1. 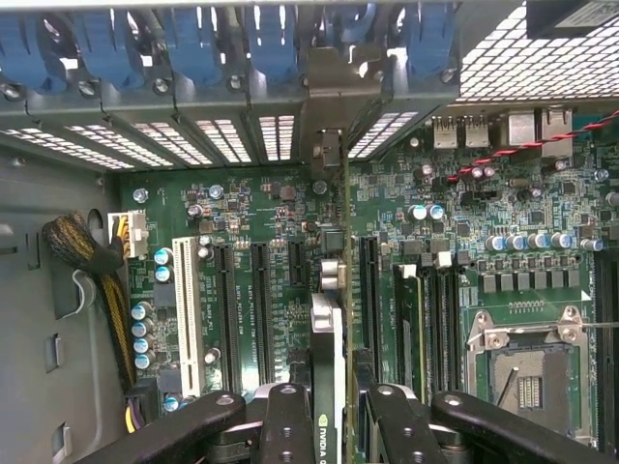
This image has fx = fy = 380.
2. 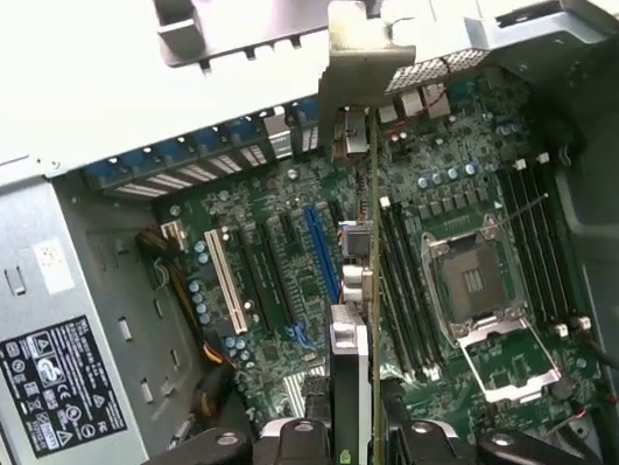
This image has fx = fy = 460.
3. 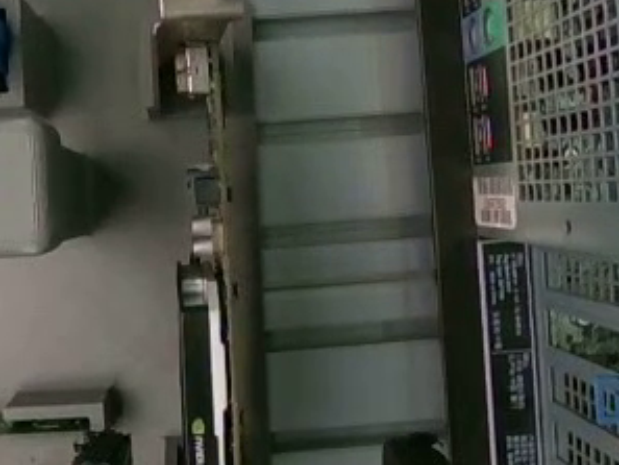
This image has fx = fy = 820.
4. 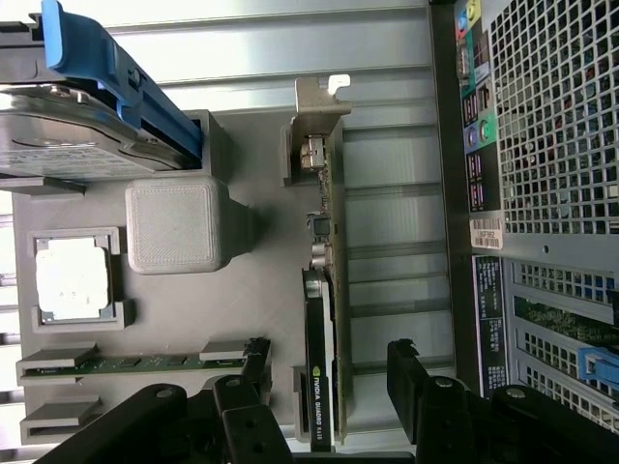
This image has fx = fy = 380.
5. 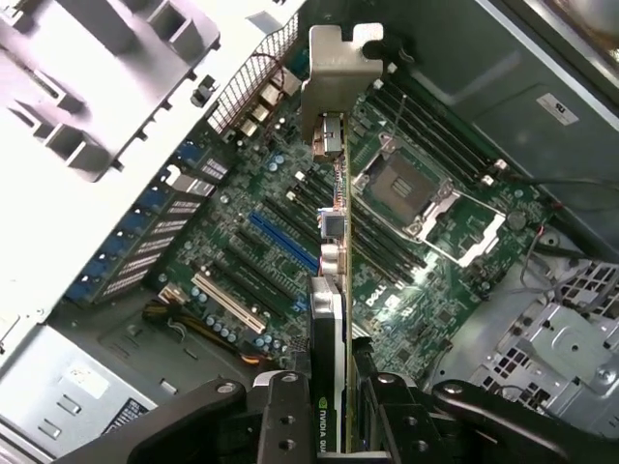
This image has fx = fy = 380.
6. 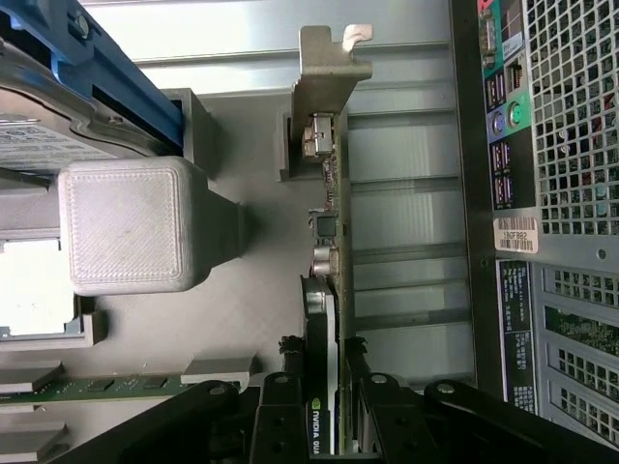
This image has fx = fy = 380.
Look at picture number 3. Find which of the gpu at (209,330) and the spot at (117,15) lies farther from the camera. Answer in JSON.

{"estimate": "spot at (117,15)"}

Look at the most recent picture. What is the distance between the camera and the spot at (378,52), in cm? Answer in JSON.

{"estimate_cm": 22.3}

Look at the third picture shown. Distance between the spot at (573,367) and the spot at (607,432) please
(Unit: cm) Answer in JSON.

{"estimate_cm": 2.8}

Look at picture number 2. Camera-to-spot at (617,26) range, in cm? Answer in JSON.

{"estimate_cm": 24.1}

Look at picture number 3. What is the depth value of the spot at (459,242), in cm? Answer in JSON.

{"estimate_cm": 30.8}

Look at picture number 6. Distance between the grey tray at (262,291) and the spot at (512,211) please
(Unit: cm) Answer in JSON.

{"estimate_cm": 14.1}

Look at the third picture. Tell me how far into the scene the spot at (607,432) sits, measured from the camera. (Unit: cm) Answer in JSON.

{"estimate_cm": 26.4}

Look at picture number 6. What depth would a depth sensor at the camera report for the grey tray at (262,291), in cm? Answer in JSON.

{"estimate_cm": 22.1}

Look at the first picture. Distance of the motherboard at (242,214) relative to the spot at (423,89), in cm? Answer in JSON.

{"estimate_cm": 13.1}

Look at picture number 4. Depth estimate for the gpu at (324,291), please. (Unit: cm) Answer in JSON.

{"estimate_cm": 17.9}

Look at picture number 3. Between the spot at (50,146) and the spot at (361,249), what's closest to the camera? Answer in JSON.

{"estimate": "spot at (50,146)"}

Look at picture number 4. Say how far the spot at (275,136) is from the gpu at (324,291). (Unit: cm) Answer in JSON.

{"estimate_cm": 12.3}

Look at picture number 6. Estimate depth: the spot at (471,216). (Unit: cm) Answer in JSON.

{"estimate_cm": 21.0}

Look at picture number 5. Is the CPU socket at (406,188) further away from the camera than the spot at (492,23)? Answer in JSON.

{"estimate": true}

